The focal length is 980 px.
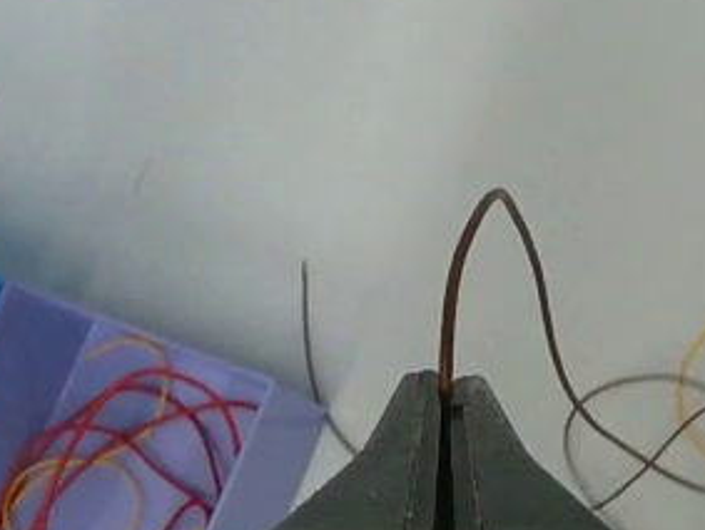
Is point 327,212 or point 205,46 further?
point 205,46

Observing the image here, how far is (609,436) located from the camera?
1.532 ft

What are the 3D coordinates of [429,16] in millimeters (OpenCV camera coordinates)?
(47, -147, 580)

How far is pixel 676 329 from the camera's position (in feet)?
1.548

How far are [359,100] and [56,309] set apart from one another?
0.208m

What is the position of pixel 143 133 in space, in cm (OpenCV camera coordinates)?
(-12.8, -8.2, 62.3)

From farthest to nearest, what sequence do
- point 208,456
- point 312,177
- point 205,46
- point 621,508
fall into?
point 205,46 > point 312,177 > point 208,456 > point 621,508

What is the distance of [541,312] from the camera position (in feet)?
1.637

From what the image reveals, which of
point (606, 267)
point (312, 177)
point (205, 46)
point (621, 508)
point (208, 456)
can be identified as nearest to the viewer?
point (621, 508)

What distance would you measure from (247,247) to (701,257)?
253mm

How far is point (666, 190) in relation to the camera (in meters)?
0.496

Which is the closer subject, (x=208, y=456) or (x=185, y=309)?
(x=208, y=456)

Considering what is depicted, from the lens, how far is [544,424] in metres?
0.480

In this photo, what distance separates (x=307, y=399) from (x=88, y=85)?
0.282 metres

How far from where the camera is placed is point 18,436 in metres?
0.560

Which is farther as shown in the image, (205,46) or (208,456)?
(205,46)

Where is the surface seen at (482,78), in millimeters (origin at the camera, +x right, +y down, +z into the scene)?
(75, -106, 555)

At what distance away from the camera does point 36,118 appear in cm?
65.8

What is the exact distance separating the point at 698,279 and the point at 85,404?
346mm

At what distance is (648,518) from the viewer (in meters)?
0.448

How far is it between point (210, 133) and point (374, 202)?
0.396 feet

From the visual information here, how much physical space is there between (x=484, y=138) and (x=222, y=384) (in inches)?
7.82

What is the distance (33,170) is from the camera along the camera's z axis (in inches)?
25.35
